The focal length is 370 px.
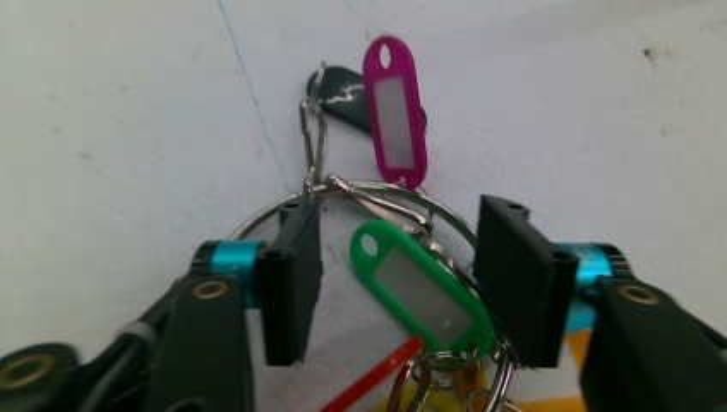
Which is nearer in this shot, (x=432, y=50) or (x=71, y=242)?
(x=71, y=242)

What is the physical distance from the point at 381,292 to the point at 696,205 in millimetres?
120

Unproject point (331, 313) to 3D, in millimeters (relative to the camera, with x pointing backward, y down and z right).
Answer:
(-109, 31, -9)

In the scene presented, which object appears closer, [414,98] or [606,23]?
[414,98]

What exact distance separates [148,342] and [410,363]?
0.065 metres

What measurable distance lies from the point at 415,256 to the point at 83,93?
13.7cm

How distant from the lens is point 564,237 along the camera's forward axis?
12.5cm

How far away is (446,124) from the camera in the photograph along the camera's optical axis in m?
0.142

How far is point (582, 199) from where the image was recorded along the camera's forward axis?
0.131m

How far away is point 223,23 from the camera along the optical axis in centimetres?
15.8

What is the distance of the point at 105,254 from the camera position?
0.371ft

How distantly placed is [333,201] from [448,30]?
9.8cm

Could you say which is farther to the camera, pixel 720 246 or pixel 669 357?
pixel 720 246

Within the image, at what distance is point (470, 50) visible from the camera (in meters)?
0.159

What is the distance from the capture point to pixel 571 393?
0.336 feet

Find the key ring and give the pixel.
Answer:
[360, 201]

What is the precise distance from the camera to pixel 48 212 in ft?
0.386

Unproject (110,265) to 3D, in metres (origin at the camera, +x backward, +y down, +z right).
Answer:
(-0.112, 0.018, -0.077)
